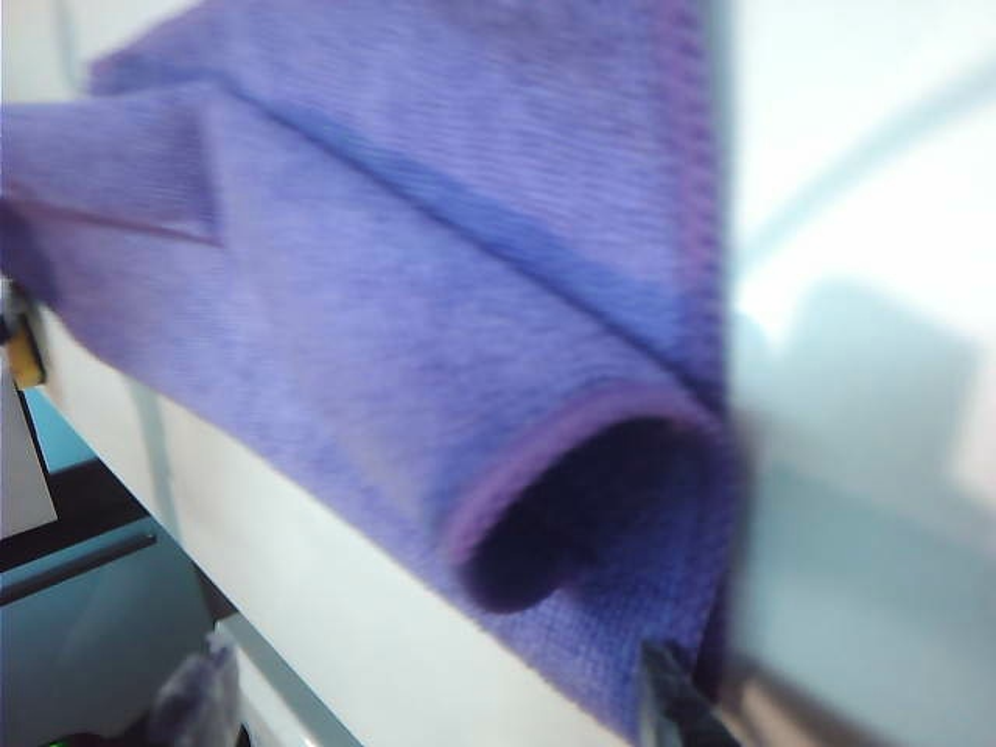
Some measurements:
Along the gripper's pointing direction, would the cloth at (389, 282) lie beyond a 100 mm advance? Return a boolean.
False
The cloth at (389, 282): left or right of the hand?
Left
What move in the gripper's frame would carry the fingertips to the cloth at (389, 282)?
Left: 15 mm, up: 24 mm, forward: 65 mm
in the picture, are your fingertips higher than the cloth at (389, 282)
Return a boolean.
False
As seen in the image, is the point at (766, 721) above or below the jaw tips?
Below
